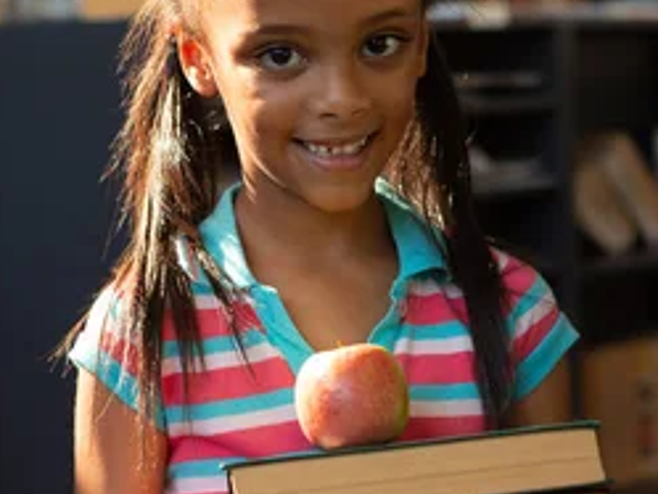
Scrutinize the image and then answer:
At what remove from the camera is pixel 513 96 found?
3.77 meters

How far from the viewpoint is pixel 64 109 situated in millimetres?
3102

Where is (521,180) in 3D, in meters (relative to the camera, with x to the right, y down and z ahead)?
(0.32, -0.11, 3.69)

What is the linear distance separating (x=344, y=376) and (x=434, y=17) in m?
2.26

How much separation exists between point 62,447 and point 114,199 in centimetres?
36

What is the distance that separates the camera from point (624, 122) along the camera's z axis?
4.52m

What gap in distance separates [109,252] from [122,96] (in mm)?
210

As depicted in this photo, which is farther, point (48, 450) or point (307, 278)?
point (48, 450)

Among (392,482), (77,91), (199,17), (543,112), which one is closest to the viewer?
(392,482)

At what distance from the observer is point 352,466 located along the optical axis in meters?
1.25

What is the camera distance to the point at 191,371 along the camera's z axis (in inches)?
59.3

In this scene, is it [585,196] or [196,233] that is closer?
[196,233]

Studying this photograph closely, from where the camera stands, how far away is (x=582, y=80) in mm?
4354

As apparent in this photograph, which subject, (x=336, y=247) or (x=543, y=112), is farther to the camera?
(x=543, y=112)

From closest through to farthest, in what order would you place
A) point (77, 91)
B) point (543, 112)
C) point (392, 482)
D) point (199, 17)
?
point (392, 482)
point (199, 17)
point (77, 91)
point (543, 112)

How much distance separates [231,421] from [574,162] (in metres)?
2.37

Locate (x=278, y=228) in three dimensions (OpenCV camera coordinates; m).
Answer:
(-0.03, -0.01, 1.54)

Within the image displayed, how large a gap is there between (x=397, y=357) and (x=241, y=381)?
106 mm

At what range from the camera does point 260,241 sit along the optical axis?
1.55 meters

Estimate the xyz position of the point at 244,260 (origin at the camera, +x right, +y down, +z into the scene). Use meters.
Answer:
(-0.06, 0.01, 1.54)

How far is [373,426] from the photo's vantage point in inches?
51.9

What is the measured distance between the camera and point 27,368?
3153 mm

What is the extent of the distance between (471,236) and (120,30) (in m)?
1.51
